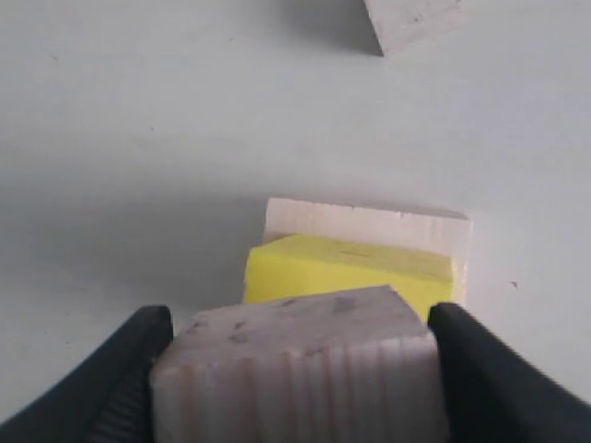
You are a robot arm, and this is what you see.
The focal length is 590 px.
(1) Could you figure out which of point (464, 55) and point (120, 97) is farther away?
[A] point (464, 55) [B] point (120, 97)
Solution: [B] point (120, 97)
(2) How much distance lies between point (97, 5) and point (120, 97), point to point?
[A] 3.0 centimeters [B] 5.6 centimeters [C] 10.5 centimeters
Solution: [B] 5.6 centimeters
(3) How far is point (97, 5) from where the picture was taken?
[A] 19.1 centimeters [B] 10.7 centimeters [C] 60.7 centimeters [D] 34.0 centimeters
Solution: [D] 34.0 centimeters
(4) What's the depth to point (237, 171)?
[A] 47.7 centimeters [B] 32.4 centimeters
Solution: [B] 32.4 centimeters
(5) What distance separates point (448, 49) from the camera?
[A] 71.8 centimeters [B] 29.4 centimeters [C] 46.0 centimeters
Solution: [B] 29.4 centimeters
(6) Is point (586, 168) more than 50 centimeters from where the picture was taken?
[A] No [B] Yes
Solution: [A] No
